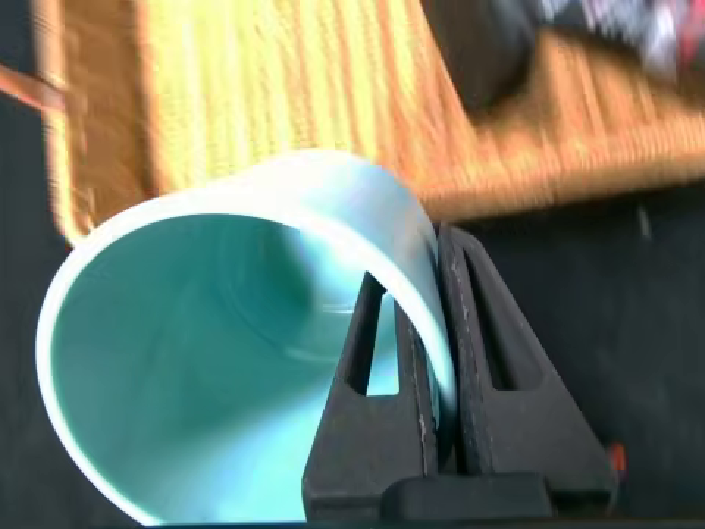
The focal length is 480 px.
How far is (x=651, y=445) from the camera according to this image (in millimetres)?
246

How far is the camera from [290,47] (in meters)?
0.318

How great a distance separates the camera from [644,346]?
0.827 feet

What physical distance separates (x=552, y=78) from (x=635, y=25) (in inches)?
1.96

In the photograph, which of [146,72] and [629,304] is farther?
[146,72]

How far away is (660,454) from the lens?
245 millimetres

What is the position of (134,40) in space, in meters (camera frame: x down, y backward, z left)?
(-0.158, -0.343, 0.154)

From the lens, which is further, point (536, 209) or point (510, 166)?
point (536, 209)

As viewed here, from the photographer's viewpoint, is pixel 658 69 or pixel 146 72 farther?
pixel 146 72

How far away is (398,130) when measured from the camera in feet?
0.961

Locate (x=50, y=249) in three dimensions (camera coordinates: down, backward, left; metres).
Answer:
(-0.011, -0.362, 0.221)

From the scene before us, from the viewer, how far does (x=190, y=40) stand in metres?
0.337

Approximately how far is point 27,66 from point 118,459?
1.286 feet

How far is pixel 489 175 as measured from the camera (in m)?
0.221

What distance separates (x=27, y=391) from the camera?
351 mm

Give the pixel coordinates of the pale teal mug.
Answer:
(218, 338)

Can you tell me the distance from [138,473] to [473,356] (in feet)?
0.269

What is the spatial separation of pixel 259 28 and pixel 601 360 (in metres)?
0.303
